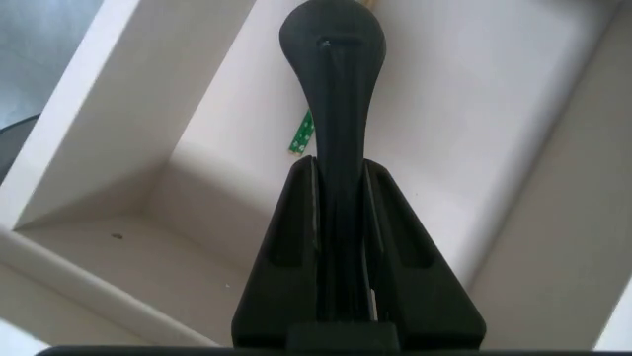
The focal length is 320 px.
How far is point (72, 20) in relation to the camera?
687 millimetres

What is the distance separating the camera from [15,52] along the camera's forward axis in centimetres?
69.3

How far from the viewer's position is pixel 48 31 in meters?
0.690

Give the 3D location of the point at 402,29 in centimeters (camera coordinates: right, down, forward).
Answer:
(7.7, -13.0, 28.1)

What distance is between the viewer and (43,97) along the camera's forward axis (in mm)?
690

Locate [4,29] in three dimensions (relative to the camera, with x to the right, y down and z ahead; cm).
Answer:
(-67.7, -32.1, 69.3)

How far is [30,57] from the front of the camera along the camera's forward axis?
0.693m

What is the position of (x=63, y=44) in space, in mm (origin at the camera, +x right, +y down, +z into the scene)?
(-547, -288, 689)

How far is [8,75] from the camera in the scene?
69.4cm

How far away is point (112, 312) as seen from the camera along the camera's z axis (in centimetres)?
17.6

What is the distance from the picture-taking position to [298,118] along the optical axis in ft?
0.897

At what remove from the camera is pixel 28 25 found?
0.693 m
